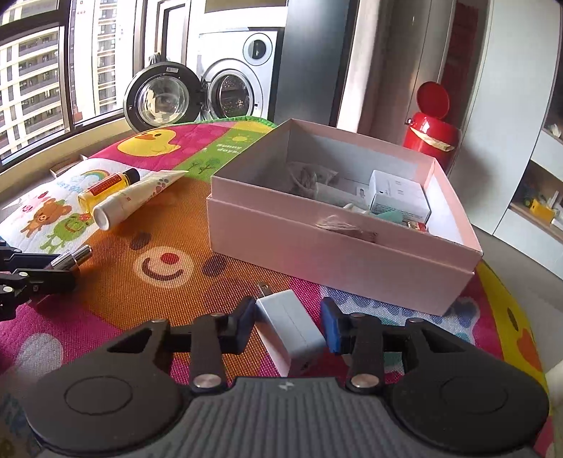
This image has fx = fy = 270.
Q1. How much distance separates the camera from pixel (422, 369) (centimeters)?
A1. Around 5.2 cm.

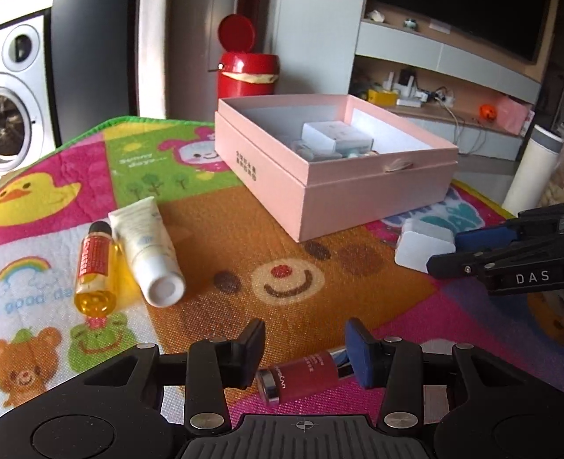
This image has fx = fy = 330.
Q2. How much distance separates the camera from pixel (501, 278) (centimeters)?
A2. Around 16.3 cm.

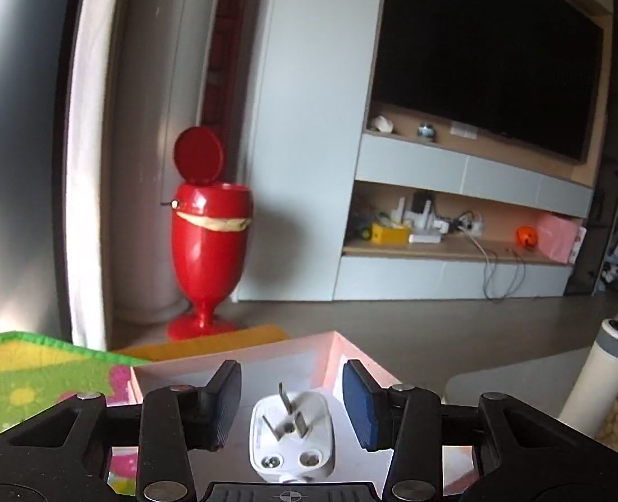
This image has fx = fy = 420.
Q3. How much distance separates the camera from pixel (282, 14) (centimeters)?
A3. Around 143.3 cm.

